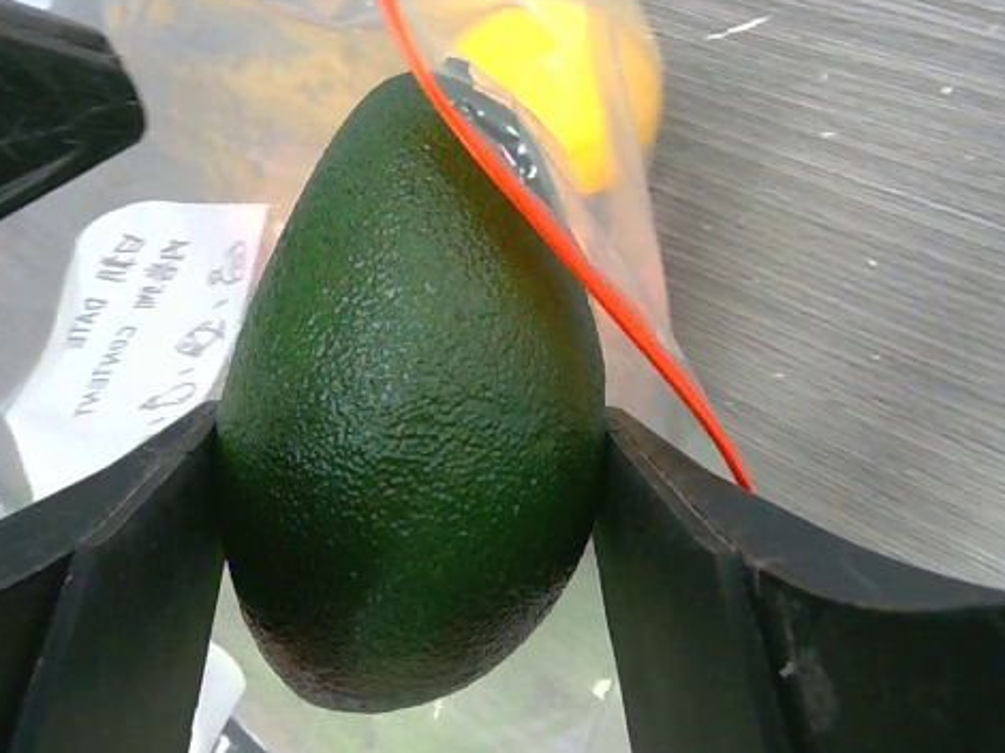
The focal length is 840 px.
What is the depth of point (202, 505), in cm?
12.6
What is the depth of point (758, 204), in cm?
33.0
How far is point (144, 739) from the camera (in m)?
0.100
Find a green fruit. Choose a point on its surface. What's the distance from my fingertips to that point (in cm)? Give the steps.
Where the fingertips would meet: at (410, 425), depth ≈ 14.9 cm
Green fruit: at (413, 416), depth ≈ 11.5 cm
Ahead = object depth − fingertip depth = 11.5 − 14.9 = -3.4 cm
Right of the fingertips ≈ 0.1 cm
Down from the fingertips ≈ -0.5 cm
Straight-line distance = √(ahead² + right² + down²) = √((-3.4)² + 0.1² + (-0.5)²) = 3.4 cm
